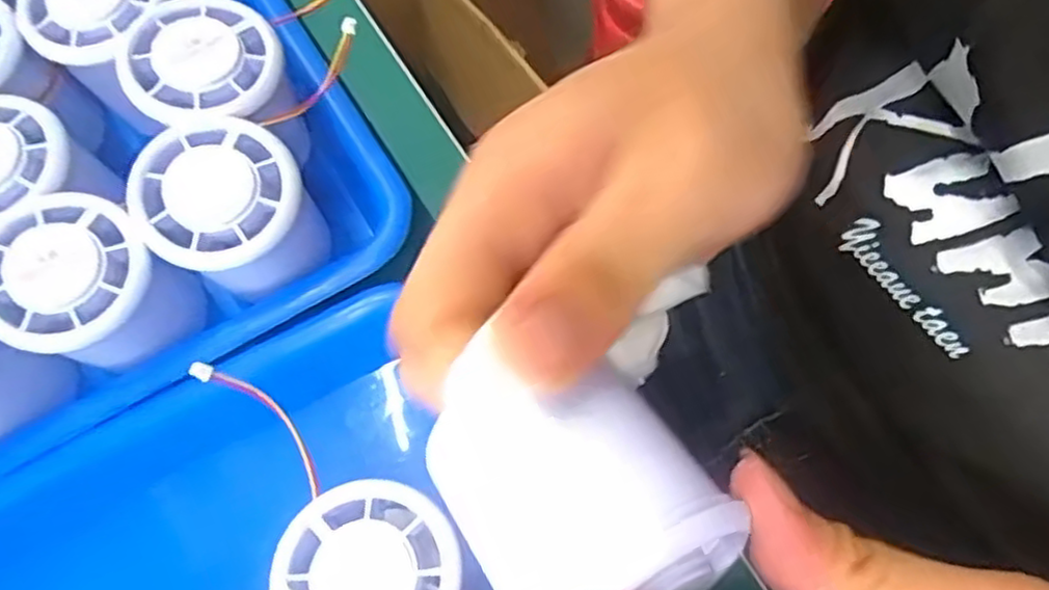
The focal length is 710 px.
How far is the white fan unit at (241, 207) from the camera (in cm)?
26.1
